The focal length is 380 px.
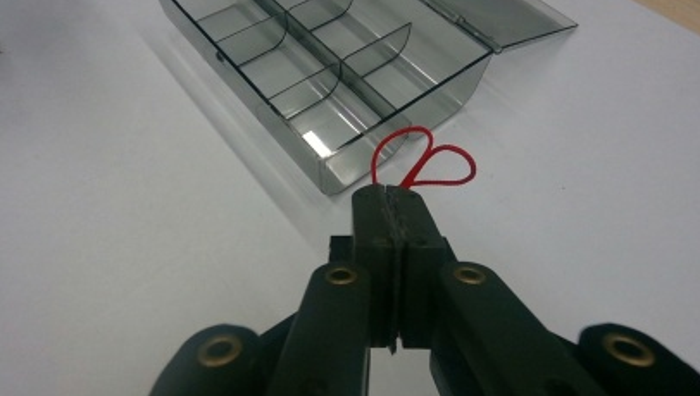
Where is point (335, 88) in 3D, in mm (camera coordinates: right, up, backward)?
(-10, 72, -246)

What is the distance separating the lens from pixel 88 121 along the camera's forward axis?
9.11 inches

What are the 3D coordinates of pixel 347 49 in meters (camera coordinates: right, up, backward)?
(-0.002, 0.107, -0.266)

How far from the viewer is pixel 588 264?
7.75 inches

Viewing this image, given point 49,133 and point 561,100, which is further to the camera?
point 561,100

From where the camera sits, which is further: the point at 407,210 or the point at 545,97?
the point at 545,97

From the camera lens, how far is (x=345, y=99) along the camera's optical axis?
0.799 feet

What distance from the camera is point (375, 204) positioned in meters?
0.10

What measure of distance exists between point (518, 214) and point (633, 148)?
0.317ft

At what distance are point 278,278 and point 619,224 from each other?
0.19 m

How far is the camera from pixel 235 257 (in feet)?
0.63

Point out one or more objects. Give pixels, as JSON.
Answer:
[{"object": "red rubber band", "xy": [423, 164]}]

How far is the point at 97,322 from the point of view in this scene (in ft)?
0.58

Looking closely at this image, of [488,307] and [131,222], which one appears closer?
[488,307]

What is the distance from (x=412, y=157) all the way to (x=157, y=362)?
16.9cm

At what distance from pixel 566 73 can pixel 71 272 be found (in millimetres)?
328

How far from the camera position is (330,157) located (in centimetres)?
17.0

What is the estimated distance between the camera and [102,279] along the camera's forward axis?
0.19 m
